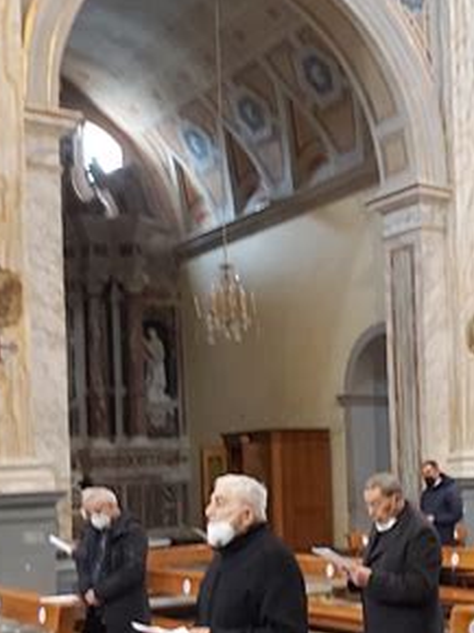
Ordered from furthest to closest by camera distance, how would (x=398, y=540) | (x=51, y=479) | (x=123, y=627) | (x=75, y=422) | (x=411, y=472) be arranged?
(x=75, y=422) > (x=411, y=472) > (x=51, y=479) > (x=123, y=627) > (x=398, y=540)

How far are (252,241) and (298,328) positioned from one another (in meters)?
1.91

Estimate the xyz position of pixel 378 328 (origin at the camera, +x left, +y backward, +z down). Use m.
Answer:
(-2.00, -15.85, 0.17)

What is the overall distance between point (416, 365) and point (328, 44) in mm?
3748

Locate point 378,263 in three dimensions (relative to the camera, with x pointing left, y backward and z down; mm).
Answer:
(-1986, -15835, -743)

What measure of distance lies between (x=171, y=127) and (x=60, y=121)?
9013mm

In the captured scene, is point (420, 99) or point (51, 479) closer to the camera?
point (51, 479)

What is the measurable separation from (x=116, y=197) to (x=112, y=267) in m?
1.68

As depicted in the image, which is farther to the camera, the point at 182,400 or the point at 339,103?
the point at 182,400

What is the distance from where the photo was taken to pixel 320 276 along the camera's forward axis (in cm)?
1714

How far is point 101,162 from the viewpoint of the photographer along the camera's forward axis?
2063 cm

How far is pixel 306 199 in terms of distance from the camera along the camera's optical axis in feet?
56.3

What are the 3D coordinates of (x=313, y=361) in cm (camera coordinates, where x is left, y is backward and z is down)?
(-118, -1739, 69)

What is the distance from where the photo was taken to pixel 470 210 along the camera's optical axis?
12.9m

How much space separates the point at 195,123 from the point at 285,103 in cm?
248

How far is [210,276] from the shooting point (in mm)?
19651

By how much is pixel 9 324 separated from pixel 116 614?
3.75 meters

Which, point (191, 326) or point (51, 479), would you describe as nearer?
point (51, 479)

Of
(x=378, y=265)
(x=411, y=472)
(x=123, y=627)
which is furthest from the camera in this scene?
(x=378, y=265)

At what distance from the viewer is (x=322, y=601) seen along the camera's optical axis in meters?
9.01

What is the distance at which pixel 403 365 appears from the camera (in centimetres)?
1283

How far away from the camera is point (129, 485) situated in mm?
18973

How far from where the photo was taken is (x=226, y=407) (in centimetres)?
1941
